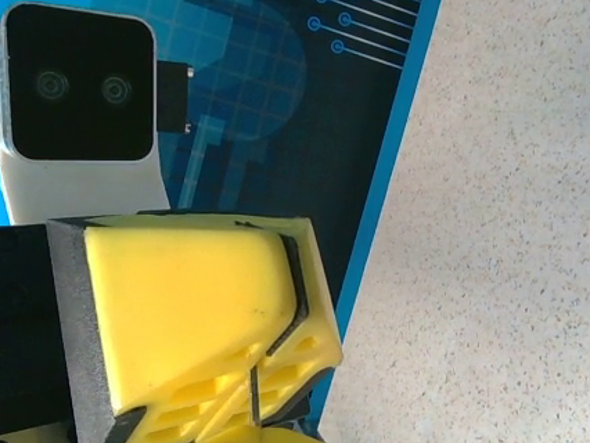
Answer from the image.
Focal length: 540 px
(1) Work out whether pixel (136, 313) or pixel (53, 76) is the more distant one.
Solution: pixel (53, 76)
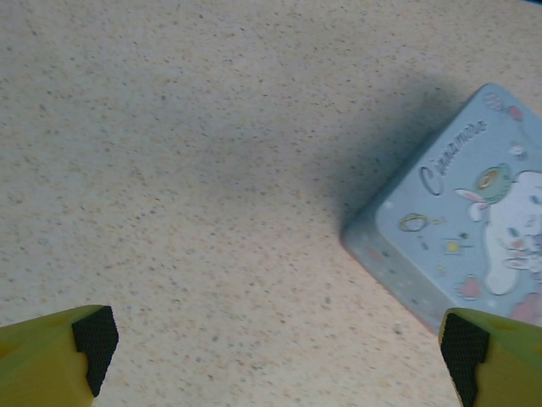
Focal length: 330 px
(2) Work out whether pixel (248, 298) or pixel (96, 349) is the more distant one.
Solution: pixel (248, 298)
